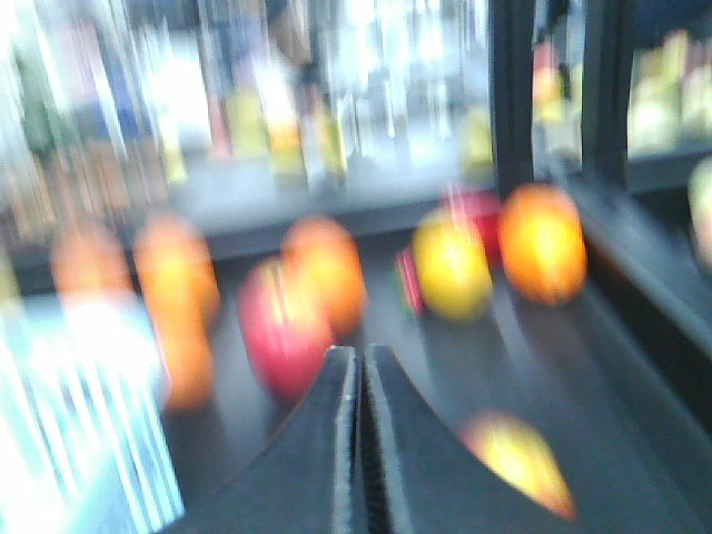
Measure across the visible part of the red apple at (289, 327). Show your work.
Actual size ≈ 8.6 cm
Edges: (245, 342), (326, 315)
Size in the image = √((326 - 245)² + (342 - 315)²) = 85 px
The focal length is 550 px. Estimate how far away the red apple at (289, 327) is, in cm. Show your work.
Depth = focal length × actual size / size in the image = 550 × 8.6 / 85 = 55.6 cm
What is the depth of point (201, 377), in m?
0.592
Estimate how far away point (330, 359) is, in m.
0.109
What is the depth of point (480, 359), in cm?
53.8
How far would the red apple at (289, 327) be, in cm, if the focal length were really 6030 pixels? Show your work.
Depth = focal length × actual size / size in the image = 6030 × 8.6 / 85 = 610.1 cm
